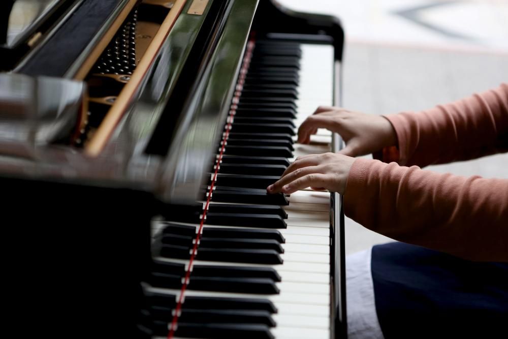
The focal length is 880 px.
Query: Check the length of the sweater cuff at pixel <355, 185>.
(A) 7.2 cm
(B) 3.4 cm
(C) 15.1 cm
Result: (A) 7.2 cm
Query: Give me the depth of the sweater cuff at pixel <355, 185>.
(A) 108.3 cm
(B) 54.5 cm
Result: (A) 108.3 cm
